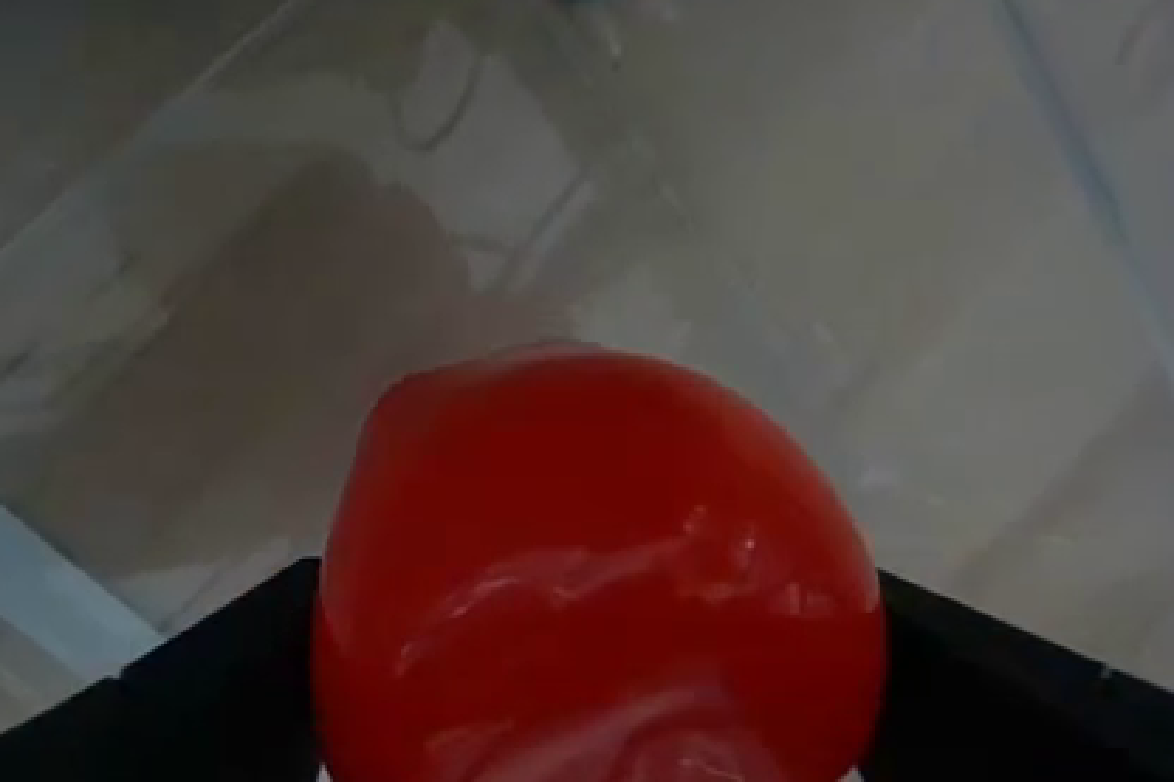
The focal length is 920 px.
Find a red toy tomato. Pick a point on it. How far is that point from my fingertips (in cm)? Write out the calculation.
Where the fingertips would meet: at (582, 613), depth: about 11.0 cm
Red toy tomato: at (599, 622), depth: about 7.6 cm
Forward = object depth - fingertip depth = 7.6 - 11.0 = -3.4 cm
Right of the fingertips: about -0.2 cm
Down from the fingertips: about -0.5 cm
Distance = sqrt(forward^2 + right^2 + down^2) = sqrt((-3.4)^2 + (-0.2)^2 + (-0.5)^2) = 3.4 cm
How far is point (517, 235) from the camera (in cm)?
13.2
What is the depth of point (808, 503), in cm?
8.4
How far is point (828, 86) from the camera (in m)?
0.139
